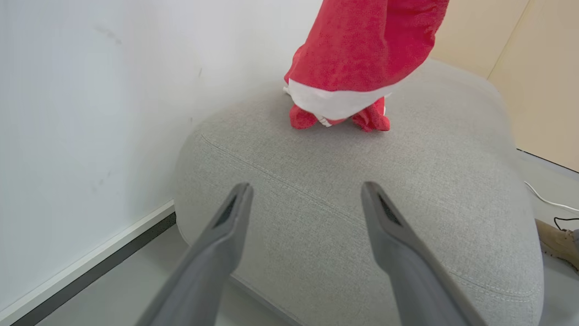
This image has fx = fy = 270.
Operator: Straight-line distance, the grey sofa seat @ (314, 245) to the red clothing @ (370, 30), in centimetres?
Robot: It's about 25.5 cm.
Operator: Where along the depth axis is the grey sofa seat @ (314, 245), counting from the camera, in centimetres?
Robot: That's 33.9 cm.
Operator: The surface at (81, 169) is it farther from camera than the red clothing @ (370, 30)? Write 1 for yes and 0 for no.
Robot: 1
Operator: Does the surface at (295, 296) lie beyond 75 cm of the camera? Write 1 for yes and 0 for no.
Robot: 0
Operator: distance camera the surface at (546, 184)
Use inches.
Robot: The camera is 41.5 in from the surface at (546, 184).
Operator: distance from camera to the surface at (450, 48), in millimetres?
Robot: Its depth is about 1285 mm.
